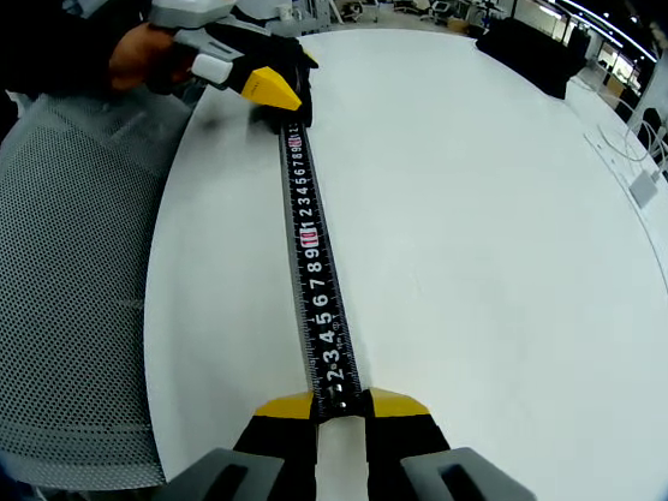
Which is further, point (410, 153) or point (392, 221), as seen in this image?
point (410, 153)

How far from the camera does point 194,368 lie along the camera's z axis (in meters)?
0.132

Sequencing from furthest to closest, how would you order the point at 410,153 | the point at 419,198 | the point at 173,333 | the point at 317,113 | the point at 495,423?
the point at 317,113
the point at 410,153
the point at 419,198
the point at 173,333
the point at 495,423

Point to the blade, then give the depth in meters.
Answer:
(316, 278), 0.137 meters

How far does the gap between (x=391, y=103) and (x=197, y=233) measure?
22.9 cm

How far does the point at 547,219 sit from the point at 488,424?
17.0 centimetres

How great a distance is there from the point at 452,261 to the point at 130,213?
0.288m

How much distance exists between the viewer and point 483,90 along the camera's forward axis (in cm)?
26.3

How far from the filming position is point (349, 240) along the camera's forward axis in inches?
6.47

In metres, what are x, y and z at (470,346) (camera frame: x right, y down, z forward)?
(0.080, 0.055, 0.126)

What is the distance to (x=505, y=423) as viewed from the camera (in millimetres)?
100

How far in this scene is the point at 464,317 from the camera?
13.5cm

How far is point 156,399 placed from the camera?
0.122 m

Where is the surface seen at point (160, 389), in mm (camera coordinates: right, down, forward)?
(-120, 93, 125)

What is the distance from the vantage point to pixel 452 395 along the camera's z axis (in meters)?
0.114

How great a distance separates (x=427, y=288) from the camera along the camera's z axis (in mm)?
145

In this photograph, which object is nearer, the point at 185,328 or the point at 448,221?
the point at 185,328

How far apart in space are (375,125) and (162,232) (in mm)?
215
